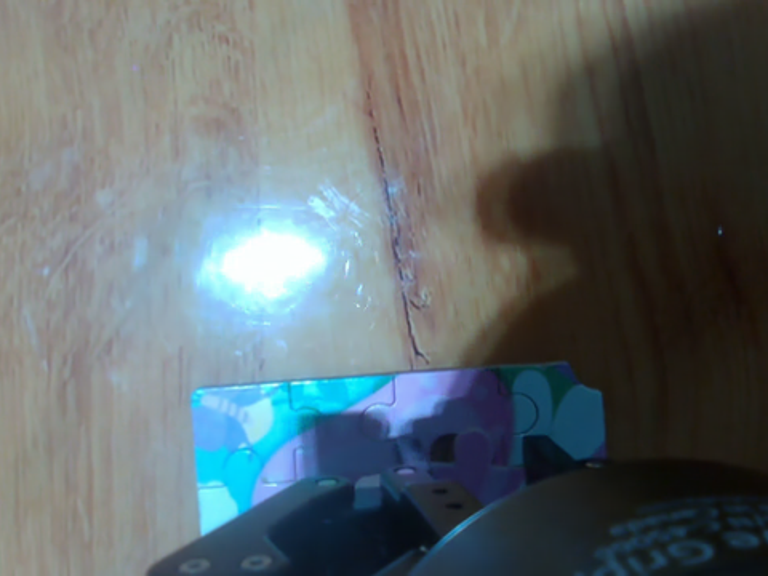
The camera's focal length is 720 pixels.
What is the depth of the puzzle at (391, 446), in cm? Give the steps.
Actual span ≈ 12.1 cm
Edge pixels: (195, 461), (604, 430)
Span in pixels = √((604 − 195)² + (461 − 430)²) = 410 px
Depth = focal length × actual span / span in pixels = 720 × 12.1 / 410 = 21.2 cm
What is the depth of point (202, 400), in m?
0.216
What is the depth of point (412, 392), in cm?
21.4
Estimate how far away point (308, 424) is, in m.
0.216
